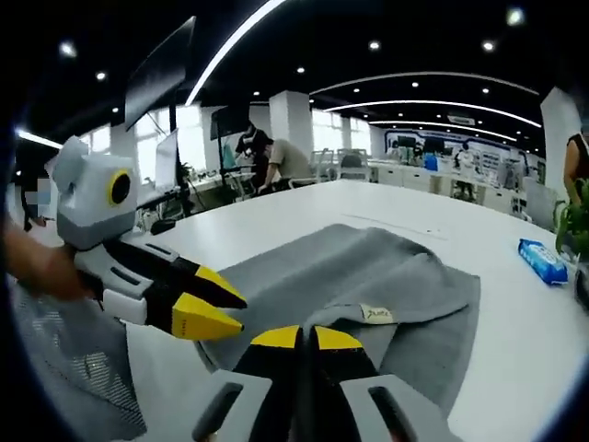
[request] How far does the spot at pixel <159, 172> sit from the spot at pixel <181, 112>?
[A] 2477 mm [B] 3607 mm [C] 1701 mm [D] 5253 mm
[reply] B
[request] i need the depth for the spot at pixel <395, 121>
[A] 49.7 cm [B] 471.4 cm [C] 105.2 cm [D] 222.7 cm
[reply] B
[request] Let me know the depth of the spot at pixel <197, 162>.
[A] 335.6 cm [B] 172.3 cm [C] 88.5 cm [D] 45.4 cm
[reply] A
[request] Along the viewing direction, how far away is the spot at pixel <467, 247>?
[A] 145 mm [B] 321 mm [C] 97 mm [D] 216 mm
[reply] B
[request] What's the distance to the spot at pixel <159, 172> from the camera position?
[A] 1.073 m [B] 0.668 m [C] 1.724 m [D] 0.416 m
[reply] B
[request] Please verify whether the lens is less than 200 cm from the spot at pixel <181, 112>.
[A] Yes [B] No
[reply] B
